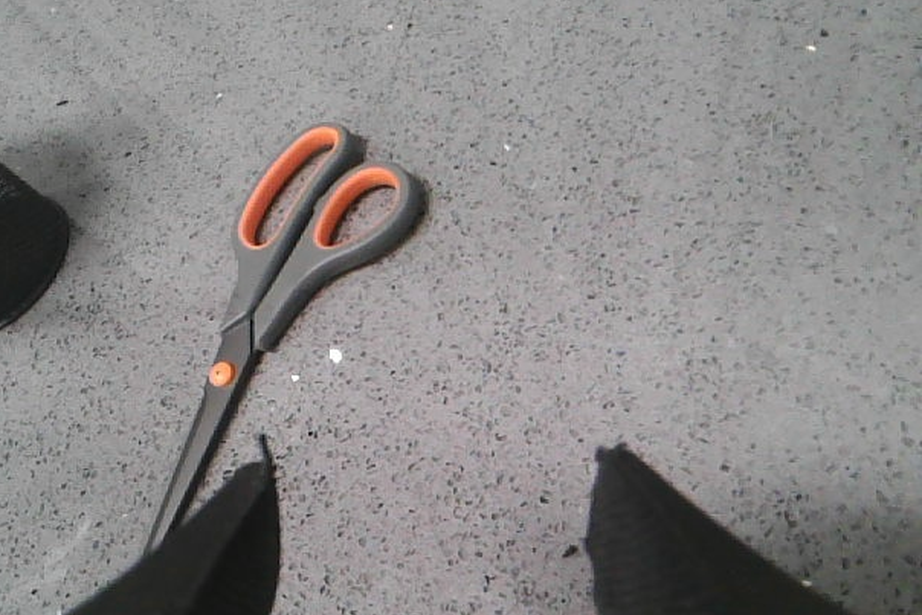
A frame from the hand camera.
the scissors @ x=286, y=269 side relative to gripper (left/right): left
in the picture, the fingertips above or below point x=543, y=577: above
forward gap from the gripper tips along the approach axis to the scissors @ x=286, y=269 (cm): 19.1
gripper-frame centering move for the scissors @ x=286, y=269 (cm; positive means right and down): (-6.0, 2.1)
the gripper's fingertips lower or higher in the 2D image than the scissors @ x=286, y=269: lower
